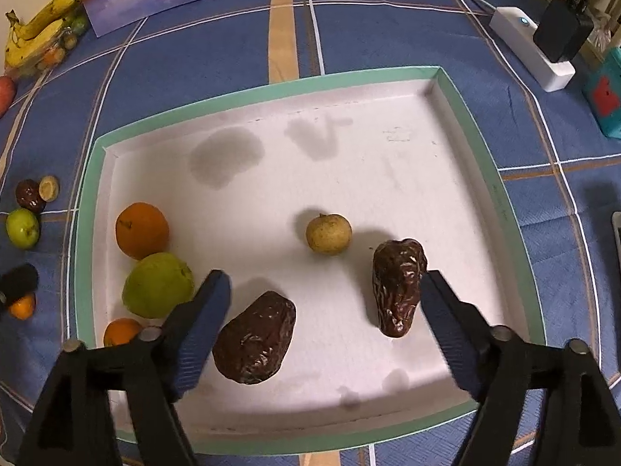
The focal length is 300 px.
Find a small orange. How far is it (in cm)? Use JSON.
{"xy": [121, 331], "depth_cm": 13.4}
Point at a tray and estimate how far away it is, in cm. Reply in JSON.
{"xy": [277, 90], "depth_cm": 20.1}
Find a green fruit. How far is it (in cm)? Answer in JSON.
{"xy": [159, 284], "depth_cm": 13.9}
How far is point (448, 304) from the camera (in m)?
0.08
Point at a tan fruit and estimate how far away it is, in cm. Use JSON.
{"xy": [329, 234], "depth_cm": 16.0}
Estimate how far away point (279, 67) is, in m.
0.24
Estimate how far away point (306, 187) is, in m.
0.20
